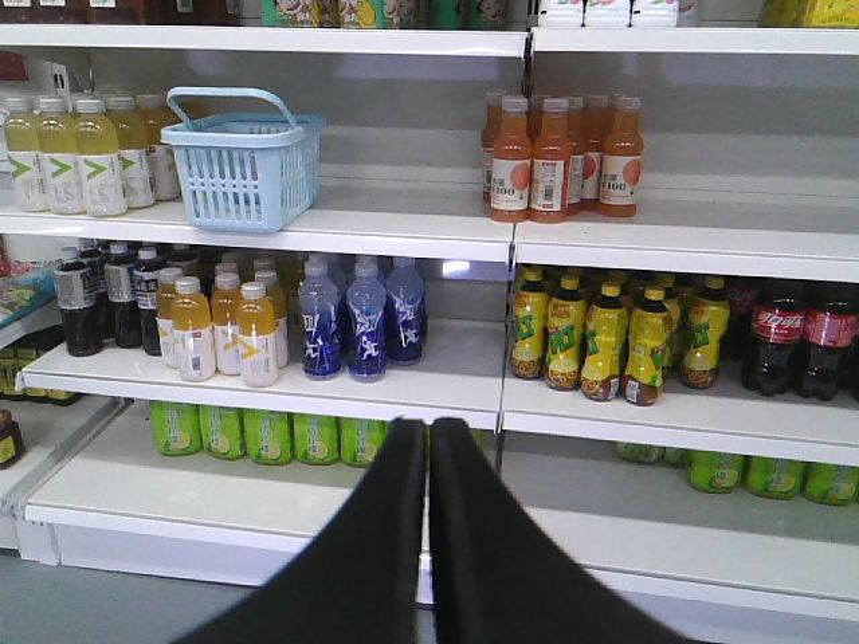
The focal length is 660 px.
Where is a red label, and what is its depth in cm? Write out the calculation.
Position in the image: (827, 329)
Opposite edges: (828, 346), (832, 313)
Size in the image = sqrt((832 - 828)^2 + (346 - 313)^2) = 33 px
Real size: about 5.7 cm
Distance = focal length * real size / size in the image = 660 * 5.7 / 33 = 114.0 cm
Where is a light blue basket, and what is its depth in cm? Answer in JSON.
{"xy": [246, 164], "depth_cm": 97.6}
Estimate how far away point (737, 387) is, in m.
1.181
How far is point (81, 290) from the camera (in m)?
1.248
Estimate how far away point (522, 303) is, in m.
1.164
